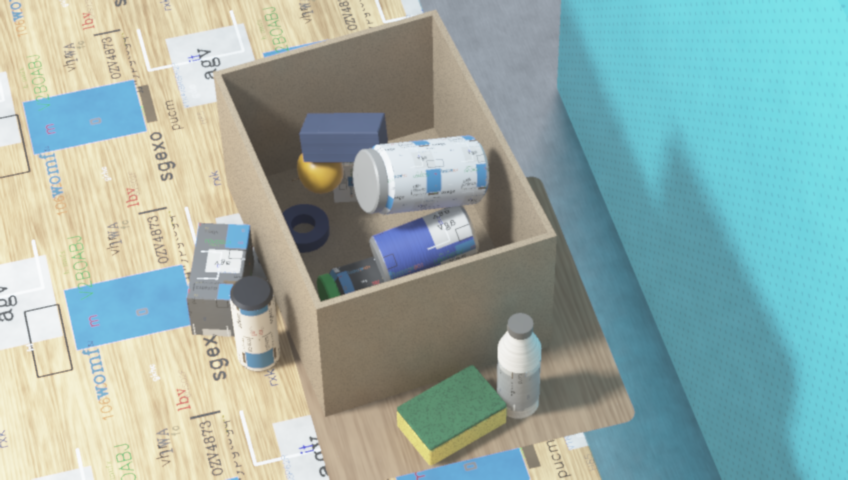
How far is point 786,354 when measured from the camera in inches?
122.25

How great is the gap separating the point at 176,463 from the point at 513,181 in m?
0.533

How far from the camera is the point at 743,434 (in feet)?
11.152

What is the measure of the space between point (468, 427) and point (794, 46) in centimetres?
61.9

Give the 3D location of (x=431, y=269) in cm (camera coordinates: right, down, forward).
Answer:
(0.9, 3.4, 265.2)

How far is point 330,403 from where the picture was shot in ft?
9.094

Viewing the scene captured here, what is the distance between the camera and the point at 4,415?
9.180 ft

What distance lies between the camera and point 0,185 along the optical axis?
3.030 meters

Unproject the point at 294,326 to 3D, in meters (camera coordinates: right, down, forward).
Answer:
(-0.160, 0.107, 2.816)

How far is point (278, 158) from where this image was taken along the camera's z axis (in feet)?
9.878

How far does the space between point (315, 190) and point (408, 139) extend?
0.216 m

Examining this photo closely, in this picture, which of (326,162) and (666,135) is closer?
(326,162)

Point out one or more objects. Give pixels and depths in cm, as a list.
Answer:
- can [255,323]: 275.2 cm

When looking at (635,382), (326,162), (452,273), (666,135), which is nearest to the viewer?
(452,273)

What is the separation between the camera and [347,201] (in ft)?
9.838

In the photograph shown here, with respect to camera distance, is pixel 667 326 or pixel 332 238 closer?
pixel 332 238

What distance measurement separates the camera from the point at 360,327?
8.780 ft

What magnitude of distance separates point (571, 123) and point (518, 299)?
1336mm
